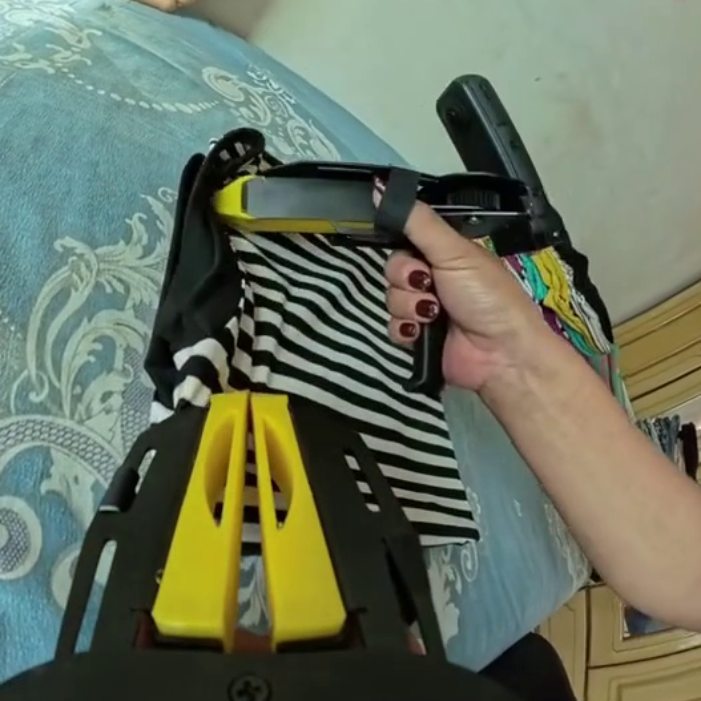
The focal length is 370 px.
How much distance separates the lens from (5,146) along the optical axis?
0.583 ft

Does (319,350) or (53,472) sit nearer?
(53,472)

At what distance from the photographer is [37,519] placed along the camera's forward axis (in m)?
0.11

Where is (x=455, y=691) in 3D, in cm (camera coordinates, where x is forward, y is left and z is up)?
(4.4, -2.1, -5.2)

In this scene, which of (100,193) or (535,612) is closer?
(100,193)

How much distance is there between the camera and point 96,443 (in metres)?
0.15

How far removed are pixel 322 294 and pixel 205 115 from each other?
11.54 inches

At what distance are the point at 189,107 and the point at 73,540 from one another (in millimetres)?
482

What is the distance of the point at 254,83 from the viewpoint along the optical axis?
1.916ft

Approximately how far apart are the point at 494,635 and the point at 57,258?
569 millimetres

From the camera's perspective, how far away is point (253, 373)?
0.803ft

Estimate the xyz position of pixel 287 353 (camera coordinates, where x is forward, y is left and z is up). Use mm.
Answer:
(283, 47, -2)

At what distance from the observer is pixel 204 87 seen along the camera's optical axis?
0.45m

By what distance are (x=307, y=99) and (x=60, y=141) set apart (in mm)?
653

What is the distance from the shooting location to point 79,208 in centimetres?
20.8

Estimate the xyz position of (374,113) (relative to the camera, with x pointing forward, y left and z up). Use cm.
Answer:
(95.6, -10.0, 65.5)

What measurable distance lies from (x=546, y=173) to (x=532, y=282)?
561 millimetres

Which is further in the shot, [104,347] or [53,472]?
[104,347]

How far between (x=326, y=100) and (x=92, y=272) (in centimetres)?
85.7

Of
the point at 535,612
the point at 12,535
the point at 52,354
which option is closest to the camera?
the point at 12,535

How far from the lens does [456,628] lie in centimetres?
30.5

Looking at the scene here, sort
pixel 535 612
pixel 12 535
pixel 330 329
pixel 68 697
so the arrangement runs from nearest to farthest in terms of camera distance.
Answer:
pixel 68 697 → pixel 12 535 → pixel 330 329 → pixel 535 612

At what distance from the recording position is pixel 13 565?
93 mm
